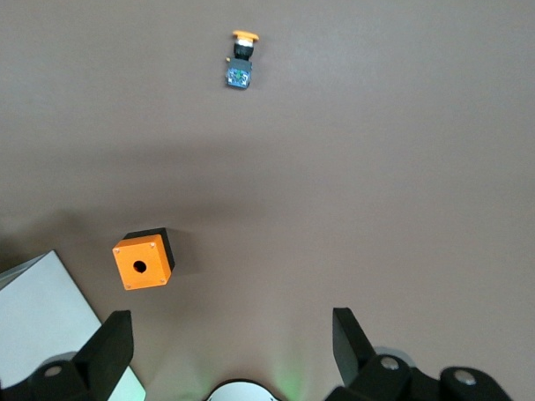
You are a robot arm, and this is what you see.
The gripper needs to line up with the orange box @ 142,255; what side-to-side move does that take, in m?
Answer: Left: 0.165 metres.
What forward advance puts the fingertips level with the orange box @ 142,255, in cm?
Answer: About 37.3 centimetres.
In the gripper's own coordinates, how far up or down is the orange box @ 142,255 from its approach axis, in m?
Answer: Down: 0.086 metres.
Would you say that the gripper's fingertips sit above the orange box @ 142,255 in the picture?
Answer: No.
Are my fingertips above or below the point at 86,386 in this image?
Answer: Above.
